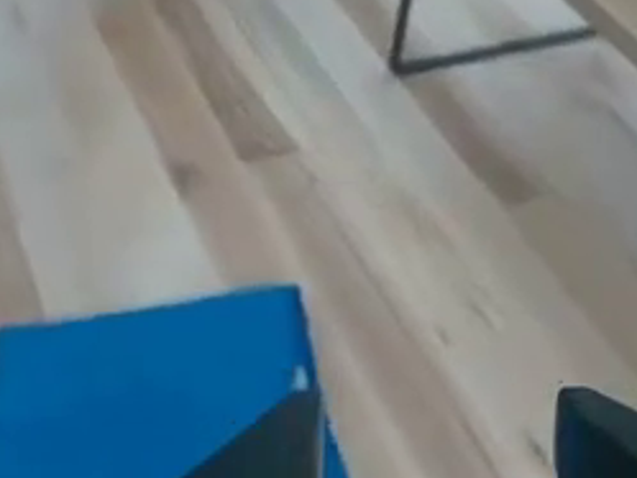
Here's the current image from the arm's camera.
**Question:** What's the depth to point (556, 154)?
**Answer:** Its depth is about 53.7 cm.

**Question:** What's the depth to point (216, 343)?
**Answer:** Its depth is about 39.4 cm.

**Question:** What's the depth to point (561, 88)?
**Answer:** Its depth is about 58.7 cm.

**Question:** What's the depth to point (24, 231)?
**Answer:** Its depth is about 45.4 cm.

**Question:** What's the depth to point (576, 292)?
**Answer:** Its depth is about 45.5 cm.

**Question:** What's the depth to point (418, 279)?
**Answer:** Its depth is about 45.2 cm.

